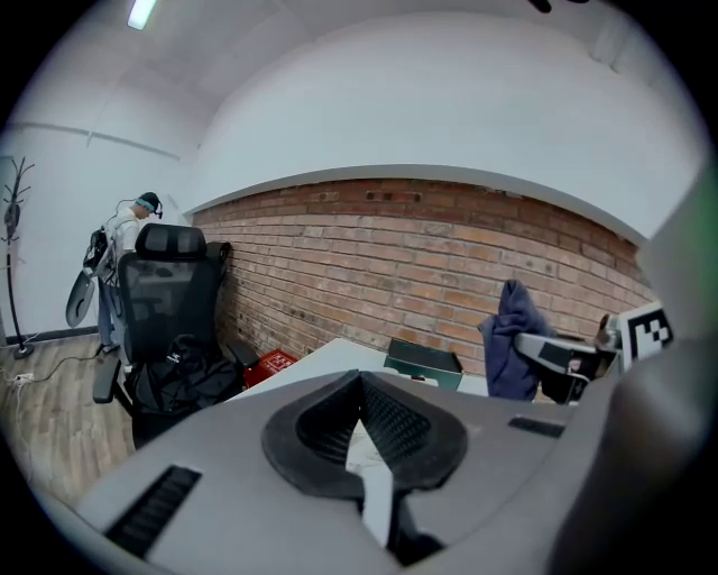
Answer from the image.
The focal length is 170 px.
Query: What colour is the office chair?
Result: Black
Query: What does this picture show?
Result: A fisheye view over a gripper shows a room with a pale table holding an open box, another gripper holding a dark cloth, an office chair, and a person standing in the background near a coat stand.
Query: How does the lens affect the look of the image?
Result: Strong fisheye distortion with dark corners
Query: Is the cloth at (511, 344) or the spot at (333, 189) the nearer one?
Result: the cloth at (511, 344)
